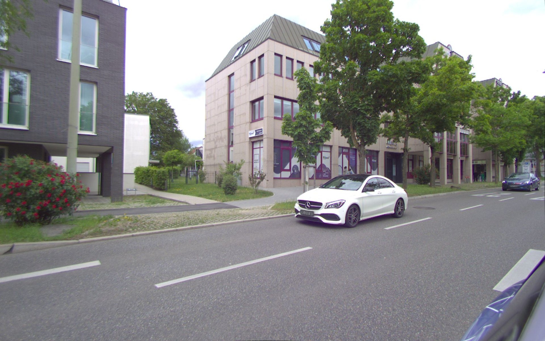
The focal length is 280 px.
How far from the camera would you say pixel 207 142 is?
30.6m

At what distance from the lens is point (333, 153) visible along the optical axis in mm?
25820

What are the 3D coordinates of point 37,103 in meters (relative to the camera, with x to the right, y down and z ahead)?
(-11.04, -2.94, 13.45)

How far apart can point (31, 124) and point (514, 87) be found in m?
50.9

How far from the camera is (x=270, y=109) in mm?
21479

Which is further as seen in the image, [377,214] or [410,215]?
[410,215]

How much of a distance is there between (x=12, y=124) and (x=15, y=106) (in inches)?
33.5

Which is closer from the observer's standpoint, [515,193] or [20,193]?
[20,193]

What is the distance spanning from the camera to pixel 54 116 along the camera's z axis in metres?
13.8

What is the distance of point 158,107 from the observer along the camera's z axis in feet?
174

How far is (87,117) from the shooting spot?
14.9 meters

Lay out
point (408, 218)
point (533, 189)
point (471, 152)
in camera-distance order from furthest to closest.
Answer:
point (471, 152) > point (533, 189) > point (408, 218)

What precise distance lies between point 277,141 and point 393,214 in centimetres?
1359

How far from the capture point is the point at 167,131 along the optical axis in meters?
57.0

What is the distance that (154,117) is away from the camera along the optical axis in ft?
170

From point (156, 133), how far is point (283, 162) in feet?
125

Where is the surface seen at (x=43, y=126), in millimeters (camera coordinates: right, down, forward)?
(-10866, -1912, 13554)

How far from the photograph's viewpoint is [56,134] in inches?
546

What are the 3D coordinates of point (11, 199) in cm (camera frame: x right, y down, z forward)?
(-556, 66, 609)

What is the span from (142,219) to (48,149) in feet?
45.3

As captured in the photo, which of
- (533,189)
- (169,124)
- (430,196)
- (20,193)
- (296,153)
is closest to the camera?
(20,193)

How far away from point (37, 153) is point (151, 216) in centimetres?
989

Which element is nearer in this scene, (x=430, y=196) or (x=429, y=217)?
(x=429, y=217)
